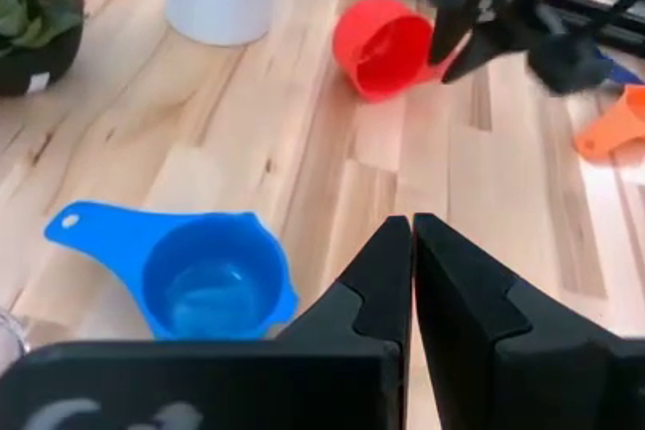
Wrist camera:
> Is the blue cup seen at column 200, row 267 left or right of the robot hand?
left
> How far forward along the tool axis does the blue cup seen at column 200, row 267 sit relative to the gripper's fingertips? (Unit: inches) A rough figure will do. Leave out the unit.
7
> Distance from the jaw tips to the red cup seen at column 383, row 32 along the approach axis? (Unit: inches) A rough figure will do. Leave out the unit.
15
